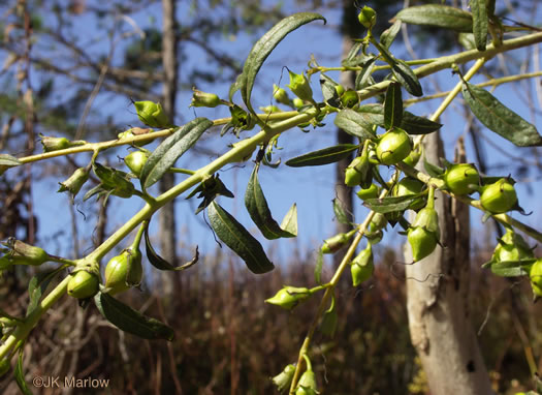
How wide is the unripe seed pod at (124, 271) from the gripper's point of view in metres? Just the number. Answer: 0.009
